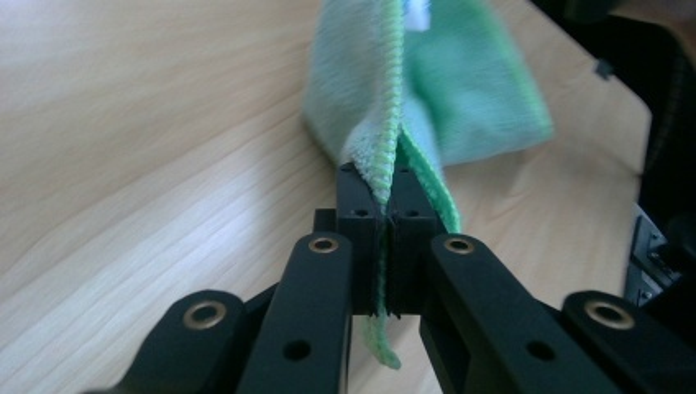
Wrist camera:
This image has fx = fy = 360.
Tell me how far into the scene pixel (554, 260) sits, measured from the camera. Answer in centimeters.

21.8cm.

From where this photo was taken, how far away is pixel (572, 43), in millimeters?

419mm.

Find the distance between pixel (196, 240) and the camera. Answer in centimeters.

14.0cm.

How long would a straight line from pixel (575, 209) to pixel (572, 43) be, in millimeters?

272mm.

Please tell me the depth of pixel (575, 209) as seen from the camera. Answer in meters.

0.255m.

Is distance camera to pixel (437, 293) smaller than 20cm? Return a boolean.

True

